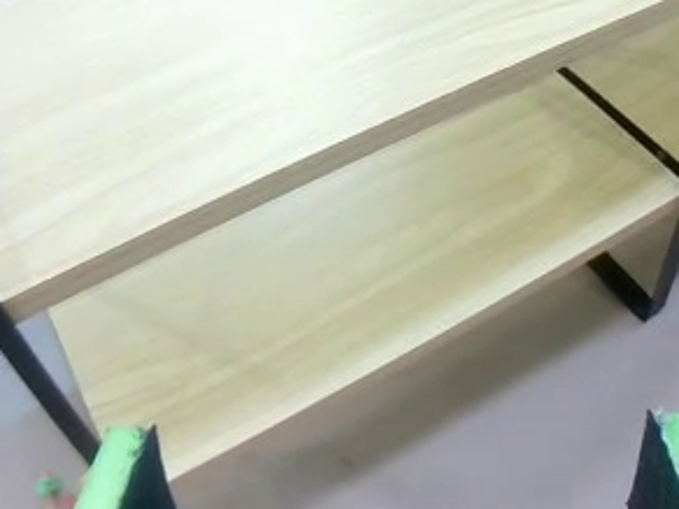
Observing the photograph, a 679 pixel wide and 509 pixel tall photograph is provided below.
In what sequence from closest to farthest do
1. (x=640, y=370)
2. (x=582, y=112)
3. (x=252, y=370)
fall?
(x=252, y=370) → (x=582, y=112) → (x=640, y=370)

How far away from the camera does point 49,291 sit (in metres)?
0.294

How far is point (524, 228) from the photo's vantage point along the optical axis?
20.45 inches

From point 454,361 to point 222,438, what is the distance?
250 mm

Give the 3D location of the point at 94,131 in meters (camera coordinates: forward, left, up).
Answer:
(0.337, 0.102, 0.050)

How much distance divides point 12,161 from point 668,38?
0.508 m

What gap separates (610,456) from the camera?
1.919 feet

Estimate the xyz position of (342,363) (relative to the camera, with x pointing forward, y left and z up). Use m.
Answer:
(0.474, -0.002, -0.062)

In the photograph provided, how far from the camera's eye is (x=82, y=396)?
479mm

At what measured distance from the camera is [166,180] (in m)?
0.317

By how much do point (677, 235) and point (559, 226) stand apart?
0.358 feet

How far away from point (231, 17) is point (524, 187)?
9.68 inches

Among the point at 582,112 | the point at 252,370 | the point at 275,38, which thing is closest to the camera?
the point at 275,38

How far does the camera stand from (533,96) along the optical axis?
59.5 centimetres

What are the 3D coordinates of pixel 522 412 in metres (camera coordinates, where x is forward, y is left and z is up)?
(0.616, -0.136, -0.120)

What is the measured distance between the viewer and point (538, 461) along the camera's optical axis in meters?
0.590

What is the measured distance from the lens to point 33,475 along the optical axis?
61.5cm

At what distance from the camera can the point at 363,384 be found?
0.472 metres

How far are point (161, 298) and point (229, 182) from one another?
218 millimetres

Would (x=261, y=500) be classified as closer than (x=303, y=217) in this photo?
No

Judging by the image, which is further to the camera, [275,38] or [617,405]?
[617,405]

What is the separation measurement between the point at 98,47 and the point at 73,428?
0.172 metres

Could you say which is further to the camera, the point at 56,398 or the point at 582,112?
the point at 582,112
